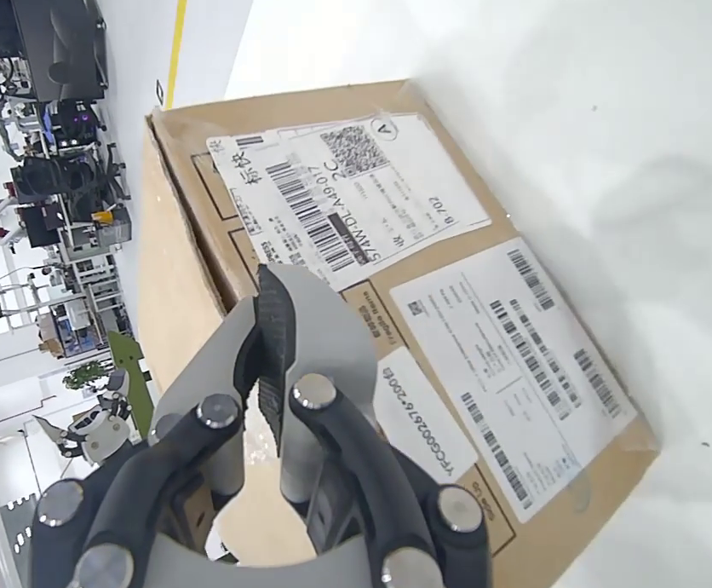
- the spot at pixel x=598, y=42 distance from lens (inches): 6.9
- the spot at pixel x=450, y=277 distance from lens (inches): 7.6
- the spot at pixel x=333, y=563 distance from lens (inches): 2.4
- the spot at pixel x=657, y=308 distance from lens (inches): 7.6
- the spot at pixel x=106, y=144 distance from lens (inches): 128.3
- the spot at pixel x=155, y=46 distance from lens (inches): 74.2
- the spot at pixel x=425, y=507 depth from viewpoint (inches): 2.9
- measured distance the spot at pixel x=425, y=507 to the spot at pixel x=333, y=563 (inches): 0.8
